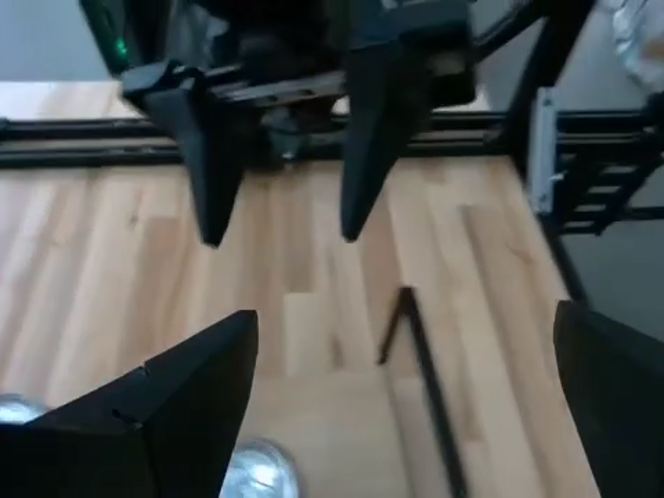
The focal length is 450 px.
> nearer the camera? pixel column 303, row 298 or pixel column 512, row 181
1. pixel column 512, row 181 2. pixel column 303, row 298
2
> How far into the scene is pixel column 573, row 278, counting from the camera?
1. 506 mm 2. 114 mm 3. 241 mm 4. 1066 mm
1
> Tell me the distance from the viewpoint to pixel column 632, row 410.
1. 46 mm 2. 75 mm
2
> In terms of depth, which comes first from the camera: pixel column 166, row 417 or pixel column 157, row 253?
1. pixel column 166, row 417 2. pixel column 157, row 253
1
